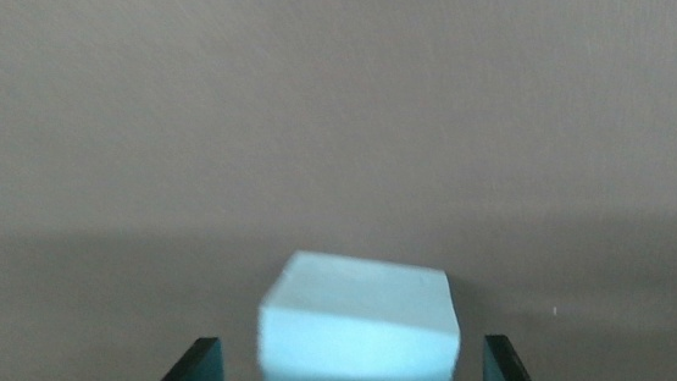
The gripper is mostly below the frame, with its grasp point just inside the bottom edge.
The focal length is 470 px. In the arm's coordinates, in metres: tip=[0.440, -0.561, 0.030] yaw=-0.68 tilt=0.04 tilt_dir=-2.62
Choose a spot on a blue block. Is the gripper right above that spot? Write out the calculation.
Blue block: at (358, 362)
Spot straight below the gripper: (354, 369)
Error right in the picture ≈ 0.002 m
Error up in the picture ≈ 0.012 m
Picture right, in the arm's axes = (cos(yaw), sin(yaw)) = (cos(-0.68), sin(-0.68)) = (0.778, -0.629)
Picture up, in the arm's axes = (-sin(yaw), cos(yaw)) = (0.629, 0.778)
Move = error right × picture right + error up × picture up = 0.002 × (0.778, -0.629) + 0.012 × (0.629, 0.778) = (0.009, 0.008) m
Target = tip + move = (0.440, -0.561) + (0.009, 0.008) = (0.449, -0.553) m
Length of the move = √(0.009² + 0.008²) = 0.012 m
Lined up (within 0.02 m)? 0.012 < 0.02, so yes
